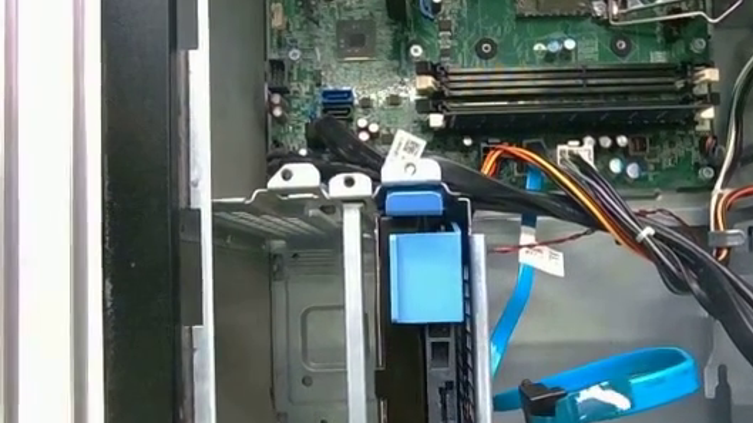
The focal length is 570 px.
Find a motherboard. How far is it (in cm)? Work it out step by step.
Location: (447, 23)
Edges: (269, 48), (709, 48)
Apparent size = 709 − 269 = 440 px
True size ≈ 24.2 cm
Distance = focal length × true size / apparent size = 570 × 24.2 / 440 = 31.4 cm
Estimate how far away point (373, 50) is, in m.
0.31
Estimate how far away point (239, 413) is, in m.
0.24
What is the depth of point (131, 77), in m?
0.15
